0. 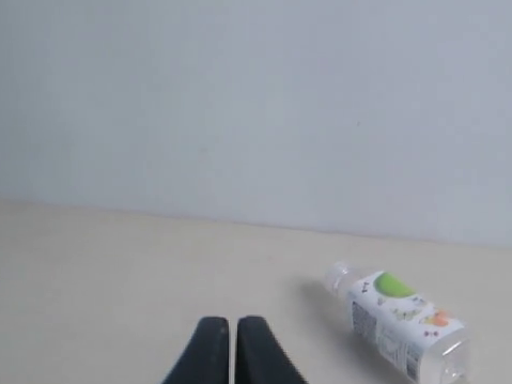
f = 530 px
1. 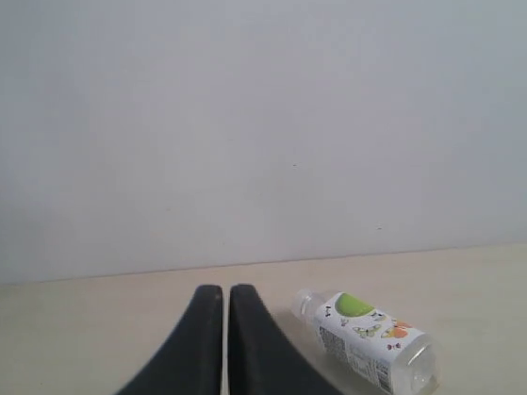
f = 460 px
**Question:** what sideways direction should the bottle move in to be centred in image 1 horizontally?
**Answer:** Left.

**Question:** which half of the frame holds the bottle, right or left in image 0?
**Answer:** Right.

